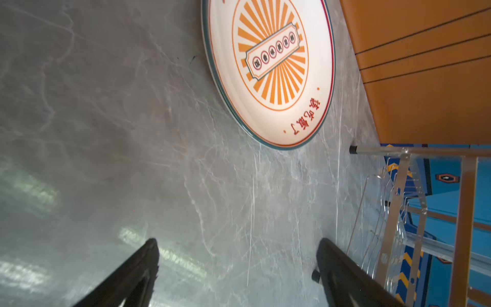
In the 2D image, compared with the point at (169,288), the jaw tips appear higher.
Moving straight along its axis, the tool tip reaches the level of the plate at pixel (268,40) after 15.9 cm.
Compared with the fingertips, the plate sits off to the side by 3.5 cm to the right.
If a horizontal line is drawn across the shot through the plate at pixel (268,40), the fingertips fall below it.
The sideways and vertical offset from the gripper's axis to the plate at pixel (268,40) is 3.5 cm to the right and 10.5 cm up.
